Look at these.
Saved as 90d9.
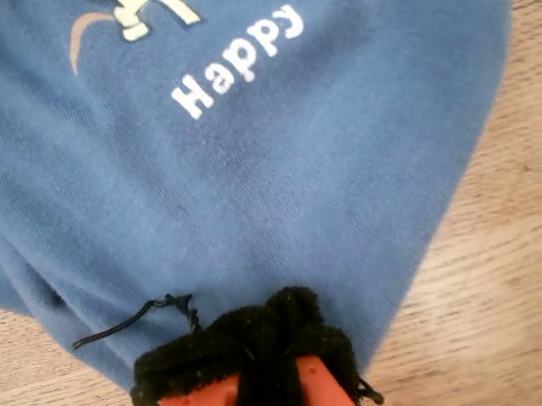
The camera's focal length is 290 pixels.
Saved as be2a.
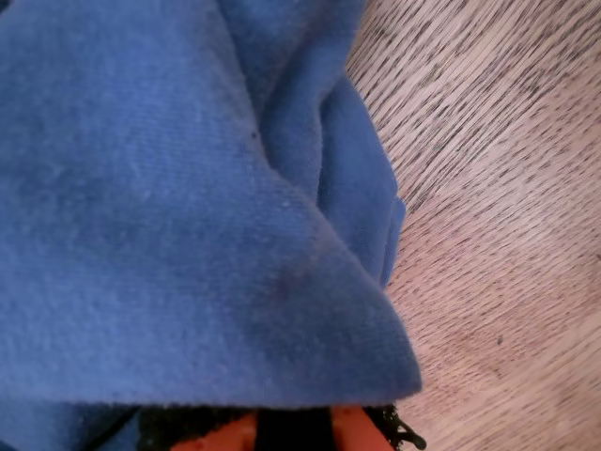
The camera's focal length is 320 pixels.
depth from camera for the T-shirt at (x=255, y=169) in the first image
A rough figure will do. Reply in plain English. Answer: The depth is 0.10 meters.
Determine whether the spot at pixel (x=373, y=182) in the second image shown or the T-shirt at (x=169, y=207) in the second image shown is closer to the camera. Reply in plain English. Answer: Should be the T-shirt at (x=169, y=207) in the second image shown.
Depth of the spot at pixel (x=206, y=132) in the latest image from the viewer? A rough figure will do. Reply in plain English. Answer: About 0.06 meters.
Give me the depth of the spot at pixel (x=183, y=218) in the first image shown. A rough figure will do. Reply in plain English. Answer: Close to 0.11 meters.
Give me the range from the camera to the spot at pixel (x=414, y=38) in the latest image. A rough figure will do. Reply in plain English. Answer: 0.11 meters.
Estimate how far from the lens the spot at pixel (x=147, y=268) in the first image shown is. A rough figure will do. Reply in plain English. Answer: That's 0.11 meters.
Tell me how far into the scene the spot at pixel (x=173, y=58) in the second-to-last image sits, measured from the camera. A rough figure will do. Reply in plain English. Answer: Around 0.11 meters.
